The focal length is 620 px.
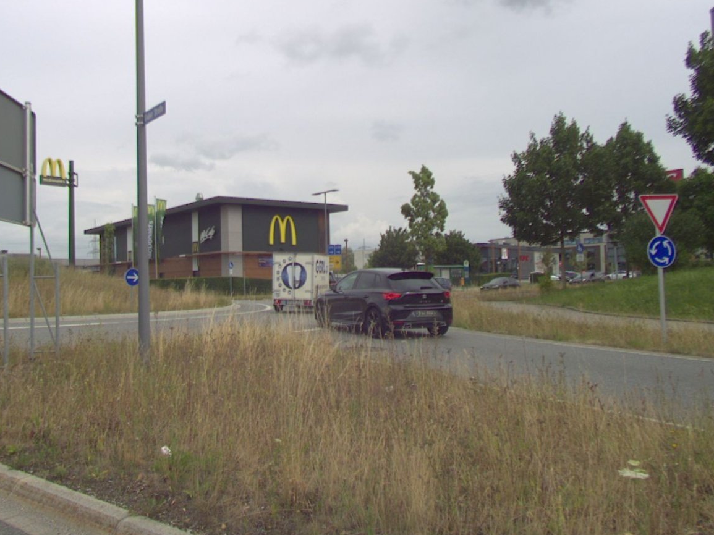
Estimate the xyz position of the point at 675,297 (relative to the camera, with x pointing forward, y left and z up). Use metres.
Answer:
(20.18, -9.36, -0.86)

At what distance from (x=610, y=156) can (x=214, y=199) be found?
37.2 m

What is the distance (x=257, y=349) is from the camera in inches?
353

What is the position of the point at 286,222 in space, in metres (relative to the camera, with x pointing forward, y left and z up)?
(64.92, 7.57, 4.64)

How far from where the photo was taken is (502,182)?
32.6 metres

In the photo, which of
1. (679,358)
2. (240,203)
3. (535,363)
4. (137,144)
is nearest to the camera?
(137,144)

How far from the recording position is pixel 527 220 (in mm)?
30650

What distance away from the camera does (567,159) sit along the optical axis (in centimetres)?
2944

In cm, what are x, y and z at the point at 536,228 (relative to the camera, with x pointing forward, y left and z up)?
(3025, -813, 176)

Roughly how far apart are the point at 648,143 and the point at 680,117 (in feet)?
62.5

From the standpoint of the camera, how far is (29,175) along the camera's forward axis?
25.4 feet

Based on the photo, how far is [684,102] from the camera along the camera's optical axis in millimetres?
19096

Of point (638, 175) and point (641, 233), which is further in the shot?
point (638, 175)

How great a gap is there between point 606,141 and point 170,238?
158ft

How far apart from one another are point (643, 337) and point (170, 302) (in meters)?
14.9

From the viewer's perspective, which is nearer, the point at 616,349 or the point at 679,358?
the point at 679,358

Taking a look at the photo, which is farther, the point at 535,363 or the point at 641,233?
the point at 641,233

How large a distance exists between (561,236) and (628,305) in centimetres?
1047

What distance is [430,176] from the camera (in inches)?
1115

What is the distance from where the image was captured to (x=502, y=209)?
3197 centimetres

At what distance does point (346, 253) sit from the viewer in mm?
39312

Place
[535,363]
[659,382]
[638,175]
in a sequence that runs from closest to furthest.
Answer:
[659,382] → [535,363] → [638,175]

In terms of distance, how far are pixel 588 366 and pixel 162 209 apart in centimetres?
5934
